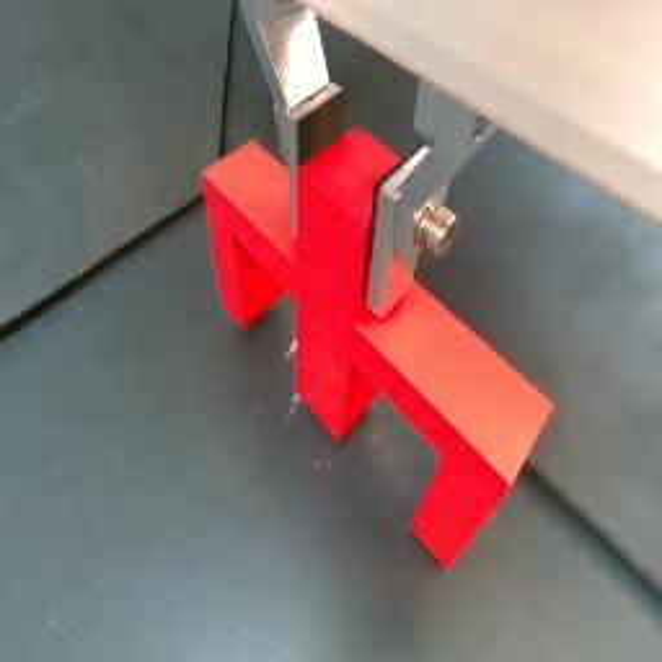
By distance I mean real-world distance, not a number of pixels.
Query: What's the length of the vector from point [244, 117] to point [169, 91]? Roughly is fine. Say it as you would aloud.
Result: Five centimetres
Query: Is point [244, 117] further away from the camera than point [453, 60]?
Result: Yes
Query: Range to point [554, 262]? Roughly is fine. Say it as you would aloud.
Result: Nineteen centimetres
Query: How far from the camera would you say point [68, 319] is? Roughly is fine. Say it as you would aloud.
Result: Twenty-four centimetres
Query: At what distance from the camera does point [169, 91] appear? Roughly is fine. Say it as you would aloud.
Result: Twenty-eight centimetres
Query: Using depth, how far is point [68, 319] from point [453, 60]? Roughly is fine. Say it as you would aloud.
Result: Twenty-five centimetres
